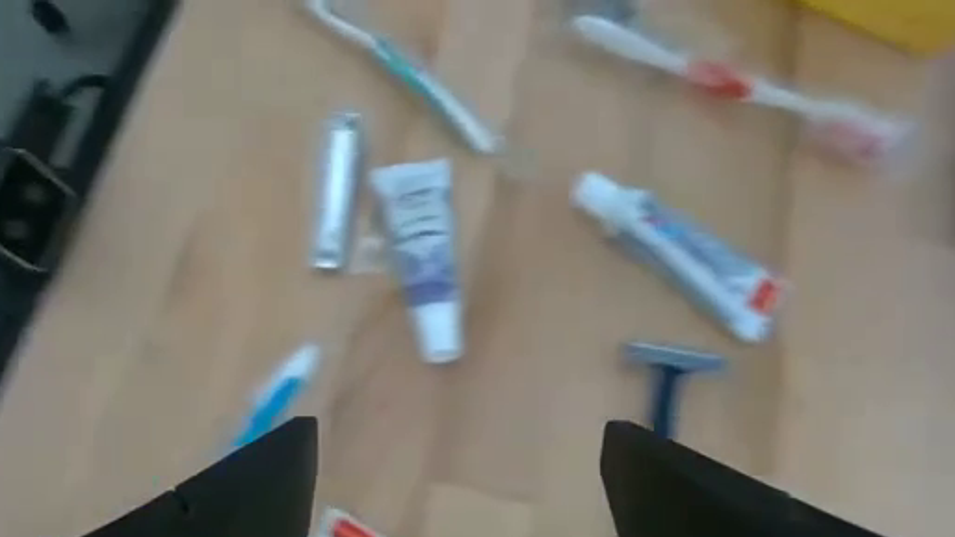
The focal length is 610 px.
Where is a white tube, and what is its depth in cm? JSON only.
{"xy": [413, 184], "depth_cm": 28.1}
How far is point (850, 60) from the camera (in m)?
0.304
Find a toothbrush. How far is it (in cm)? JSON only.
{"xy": [859, 132], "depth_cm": 27.9}
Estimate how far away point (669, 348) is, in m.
0.250
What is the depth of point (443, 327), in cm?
25.0
